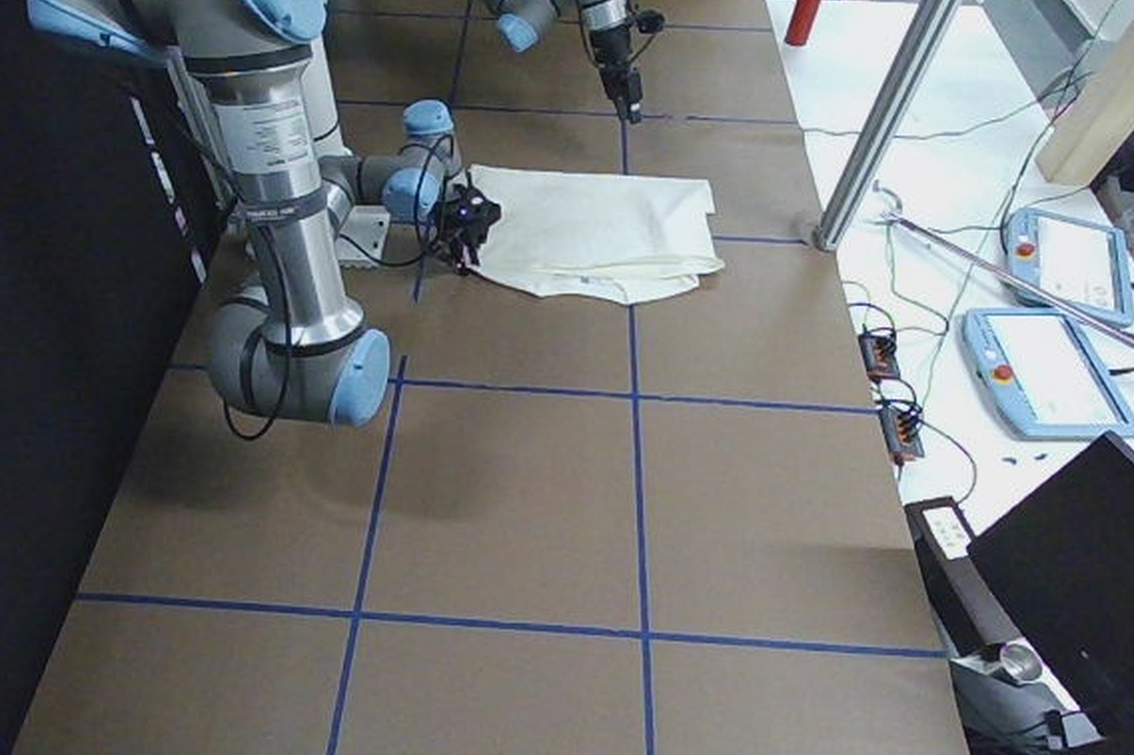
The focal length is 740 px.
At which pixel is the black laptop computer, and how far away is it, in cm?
(1061, 566), 87.4 cm
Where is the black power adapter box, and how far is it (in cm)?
(971, 616), 106.5 cm
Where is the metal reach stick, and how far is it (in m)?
(995, 266), 1.532 m
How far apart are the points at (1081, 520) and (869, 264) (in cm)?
85.7
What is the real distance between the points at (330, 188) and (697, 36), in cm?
127.3
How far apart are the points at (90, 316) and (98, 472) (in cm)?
24.7
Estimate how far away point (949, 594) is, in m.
1.081
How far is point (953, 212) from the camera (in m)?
1.664
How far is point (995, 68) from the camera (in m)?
2.002
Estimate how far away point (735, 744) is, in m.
0.927
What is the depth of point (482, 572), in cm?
105.7
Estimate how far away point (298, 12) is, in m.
0.632
